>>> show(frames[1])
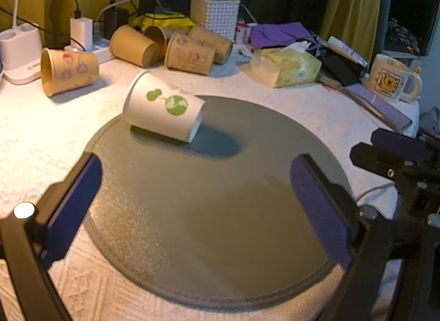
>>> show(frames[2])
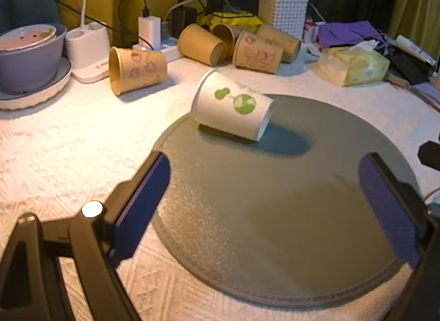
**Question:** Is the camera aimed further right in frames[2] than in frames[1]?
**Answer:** no

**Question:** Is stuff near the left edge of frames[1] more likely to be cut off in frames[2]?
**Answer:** no

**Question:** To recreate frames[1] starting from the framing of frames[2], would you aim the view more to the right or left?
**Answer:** right

